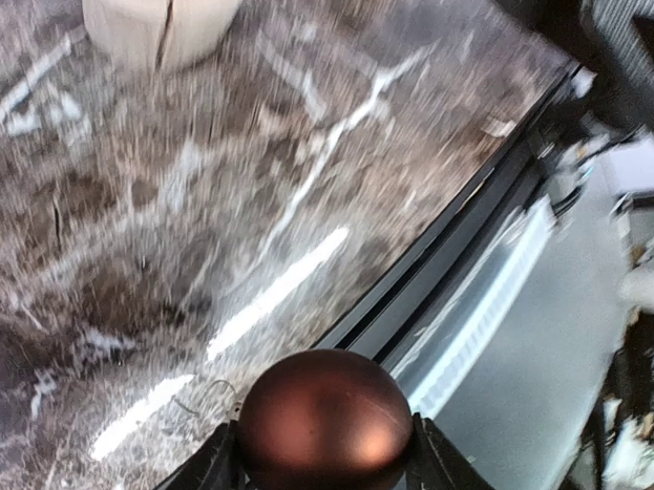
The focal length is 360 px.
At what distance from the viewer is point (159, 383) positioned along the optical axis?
167 millimetres

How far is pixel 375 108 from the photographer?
250 millimetres

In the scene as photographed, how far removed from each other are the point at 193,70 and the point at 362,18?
15.0 centimetres

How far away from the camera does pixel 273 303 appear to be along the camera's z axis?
0.203m

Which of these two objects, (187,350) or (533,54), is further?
(533,54)

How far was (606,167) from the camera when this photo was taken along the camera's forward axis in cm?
54.7

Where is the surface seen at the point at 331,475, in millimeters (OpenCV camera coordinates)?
(1, 54, 72)

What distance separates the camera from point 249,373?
7.61 inches

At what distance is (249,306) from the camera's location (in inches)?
7.70

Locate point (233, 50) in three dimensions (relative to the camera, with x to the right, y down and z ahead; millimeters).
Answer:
(-57, -121, 196)

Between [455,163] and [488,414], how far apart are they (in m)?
0.240

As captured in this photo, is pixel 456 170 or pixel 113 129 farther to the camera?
pixel 456 170

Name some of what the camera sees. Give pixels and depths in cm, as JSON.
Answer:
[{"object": "matte brown ball", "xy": [327, 423], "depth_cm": 7.5}]

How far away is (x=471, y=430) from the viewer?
0.288m

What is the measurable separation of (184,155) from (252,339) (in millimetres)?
109

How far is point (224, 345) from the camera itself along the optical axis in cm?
18.7

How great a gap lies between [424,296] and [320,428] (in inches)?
7.99

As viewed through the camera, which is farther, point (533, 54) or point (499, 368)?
point (533, 54)
